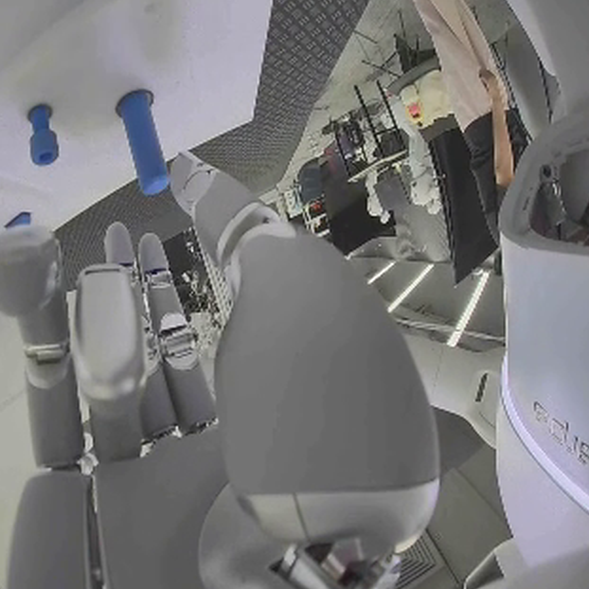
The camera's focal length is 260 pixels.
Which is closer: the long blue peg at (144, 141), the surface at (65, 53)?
The surface at (65, 53)

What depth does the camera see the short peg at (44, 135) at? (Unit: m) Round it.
0.06m

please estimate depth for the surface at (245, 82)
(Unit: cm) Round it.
16cm

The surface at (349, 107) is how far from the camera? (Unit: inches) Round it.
82in

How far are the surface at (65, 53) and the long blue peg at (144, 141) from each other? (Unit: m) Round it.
0.05m

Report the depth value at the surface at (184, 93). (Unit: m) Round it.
0.13m

